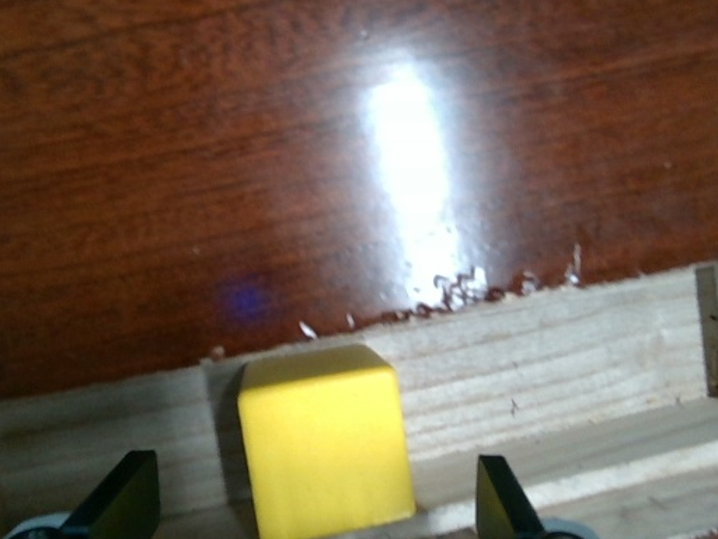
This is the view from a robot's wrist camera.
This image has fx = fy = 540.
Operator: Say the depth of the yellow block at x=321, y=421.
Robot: Roughly 0.17 m
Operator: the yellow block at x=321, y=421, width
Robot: Roughly 0.05 m
